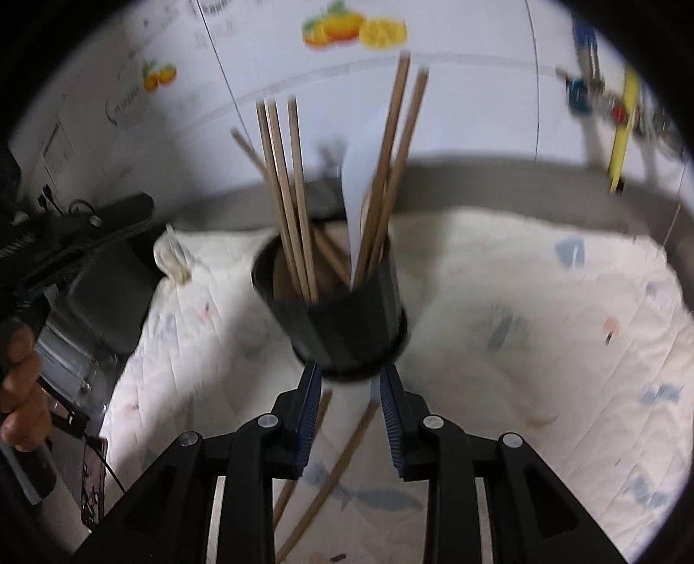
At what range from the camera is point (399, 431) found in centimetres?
7.4

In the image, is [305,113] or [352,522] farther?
[305,113]

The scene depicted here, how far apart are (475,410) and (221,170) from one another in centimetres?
39.9

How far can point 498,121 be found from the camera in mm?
201

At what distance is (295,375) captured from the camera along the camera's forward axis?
23.3cm

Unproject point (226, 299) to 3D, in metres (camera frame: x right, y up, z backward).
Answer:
(-0.161, -0.003, -0.325)

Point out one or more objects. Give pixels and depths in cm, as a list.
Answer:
- black holder (343, 321): 16.9 cm
- quilted cloth (521, 313): 22.0 cm

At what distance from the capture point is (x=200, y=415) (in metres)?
0.217

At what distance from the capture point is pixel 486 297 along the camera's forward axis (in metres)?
0.242

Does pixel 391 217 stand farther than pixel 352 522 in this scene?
Yes

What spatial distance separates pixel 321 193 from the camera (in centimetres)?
28.4

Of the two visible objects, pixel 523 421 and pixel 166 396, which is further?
pixel 166 396

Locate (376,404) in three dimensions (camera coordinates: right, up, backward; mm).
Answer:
(23, -86, -199)

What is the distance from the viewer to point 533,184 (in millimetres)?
220

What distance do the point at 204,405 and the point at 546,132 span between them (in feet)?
1.546

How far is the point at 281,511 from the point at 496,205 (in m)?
0.359

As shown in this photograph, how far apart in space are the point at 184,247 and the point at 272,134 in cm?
27.9

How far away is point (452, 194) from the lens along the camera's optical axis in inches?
10.06
